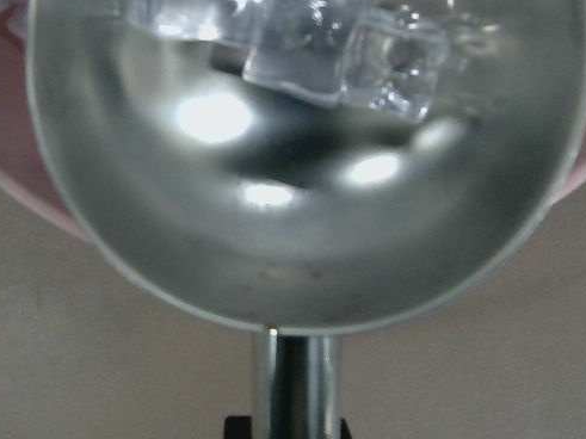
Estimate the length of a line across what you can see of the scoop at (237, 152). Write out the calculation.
True size ≈ 10.3 cm
Edges: (43, 152), (575, 152)
Size in pixels = 575 − 43 = 532 px
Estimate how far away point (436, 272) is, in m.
0.107
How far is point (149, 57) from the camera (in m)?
0.127
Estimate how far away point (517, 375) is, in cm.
22.4
